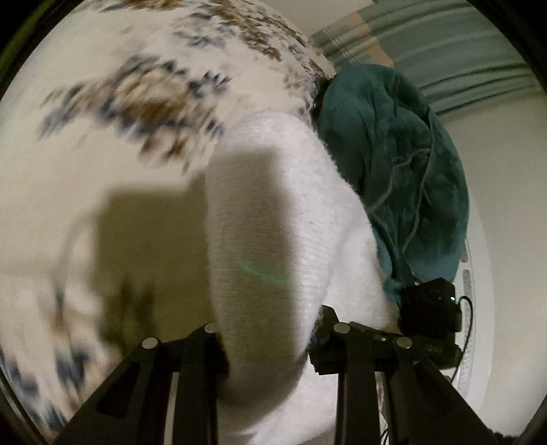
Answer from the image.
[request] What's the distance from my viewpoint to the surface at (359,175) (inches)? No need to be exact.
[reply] about 16 in
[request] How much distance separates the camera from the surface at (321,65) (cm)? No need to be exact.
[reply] about 62 cm
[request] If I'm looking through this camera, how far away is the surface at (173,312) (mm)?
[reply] about 139 mm
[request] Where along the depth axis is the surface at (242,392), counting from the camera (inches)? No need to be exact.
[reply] about 3 in
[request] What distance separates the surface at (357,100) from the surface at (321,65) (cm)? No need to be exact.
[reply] about 42 cm
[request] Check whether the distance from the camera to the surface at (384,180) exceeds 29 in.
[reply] nope
